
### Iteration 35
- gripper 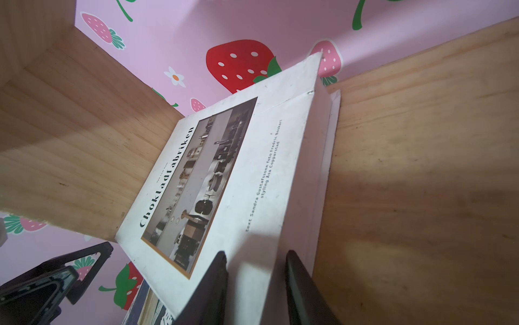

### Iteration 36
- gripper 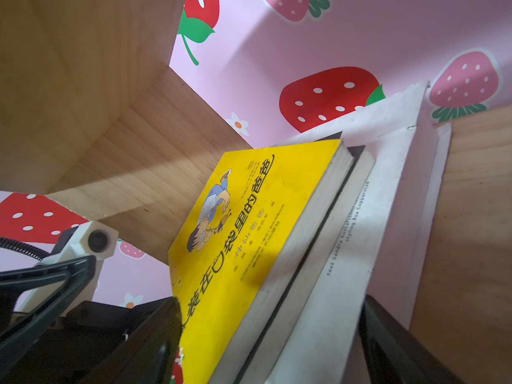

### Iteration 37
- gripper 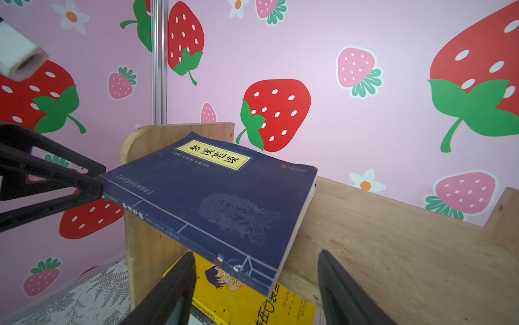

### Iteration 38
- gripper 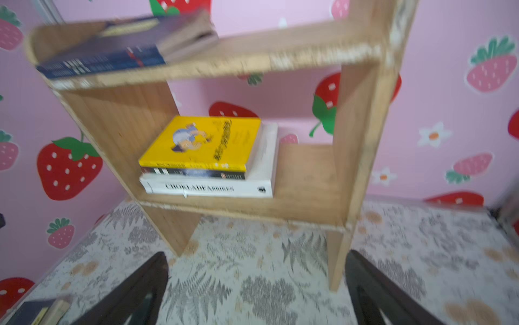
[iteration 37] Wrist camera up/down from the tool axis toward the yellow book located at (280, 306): down
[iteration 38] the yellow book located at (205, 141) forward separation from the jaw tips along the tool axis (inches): 11
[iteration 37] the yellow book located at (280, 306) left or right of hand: right
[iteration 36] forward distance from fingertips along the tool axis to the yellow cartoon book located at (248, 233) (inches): 2
